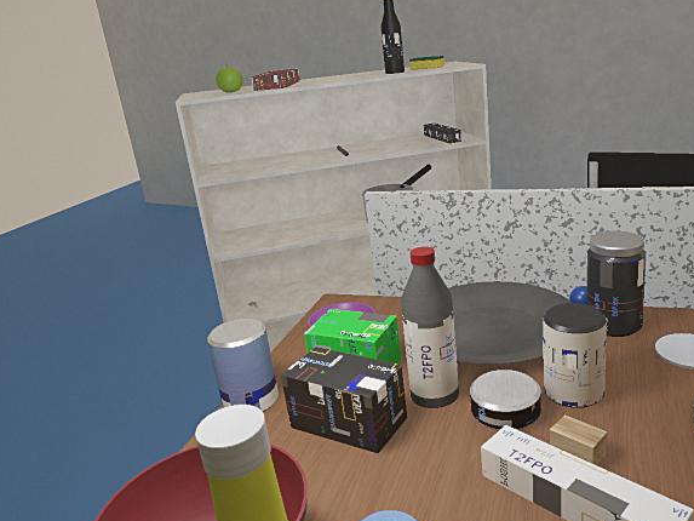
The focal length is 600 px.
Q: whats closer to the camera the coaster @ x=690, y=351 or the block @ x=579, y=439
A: The block
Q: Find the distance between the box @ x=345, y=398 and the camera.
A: 69.4 cm
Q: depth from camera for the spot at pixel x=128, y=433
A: 231.1 cm
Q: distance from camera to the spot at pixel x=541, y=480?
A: 57.6 cm
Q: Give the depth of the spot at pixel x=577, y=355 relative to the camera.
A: 69.1 cm
